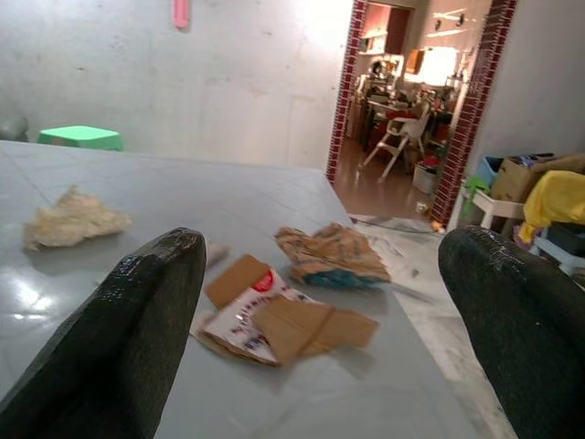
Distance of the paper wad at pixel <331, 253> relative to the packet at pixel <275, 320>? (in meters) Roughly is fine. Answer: 0.14 meters.
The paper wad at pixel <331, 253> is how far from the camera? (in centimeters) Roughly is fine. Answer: 47 centimeters.
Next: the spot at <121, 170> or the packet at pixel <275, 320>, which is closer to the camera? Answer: The packet at pixel <275, 320>.
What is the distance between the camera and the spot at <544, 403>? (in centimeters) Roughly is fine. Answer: 7 centimeters.
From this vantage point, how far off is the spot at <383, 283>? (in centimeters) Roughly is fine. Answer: 44 centimeters.
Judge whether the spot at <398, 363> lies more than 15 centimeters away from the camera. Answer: Yes.
